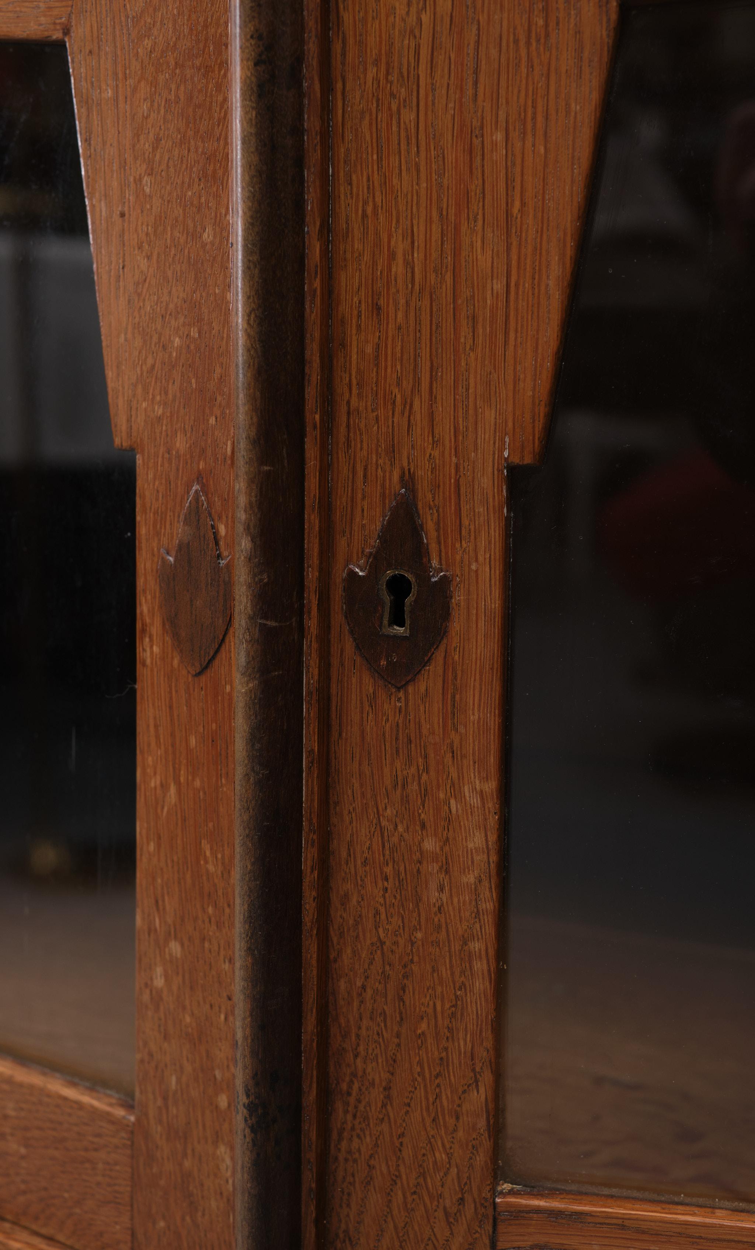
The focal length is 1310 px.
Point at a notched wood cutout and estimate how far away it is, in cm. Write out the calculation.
Position in the image: (397, 598)
Edges: (395, 685), (403, 488)
Span in the image = sqrt((403 - 395)**2 + (685 - 488)**2) = 197 px
Real span ~ 6.5 cm
Depth = focal length * real span / span in the image = 1310 * 6.5 / 197 = 43.2 cm
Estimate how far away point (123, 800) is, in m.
0.48
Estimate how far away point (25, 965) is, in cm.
49.8
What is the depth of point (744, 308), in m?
0.41
